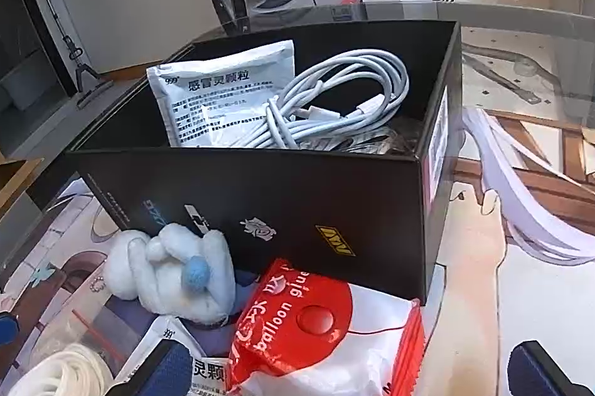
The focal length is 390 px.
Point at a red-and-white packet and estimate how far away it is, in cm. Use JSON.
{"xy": [330, 351], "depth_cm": 11.3}
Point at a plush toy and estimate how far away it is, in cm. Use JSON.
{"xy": [180, 274], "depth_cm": 15.5}
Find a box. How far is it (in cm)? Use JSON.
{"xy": [354, 218], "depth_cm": 12.3}
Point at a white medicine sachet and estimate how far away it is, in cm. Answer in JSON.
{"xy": [211, 102], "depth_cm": 20.1}
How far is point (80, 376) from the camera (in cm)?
13.5
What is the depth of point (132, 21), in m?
1.49
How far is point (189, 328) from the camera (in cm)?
16.3
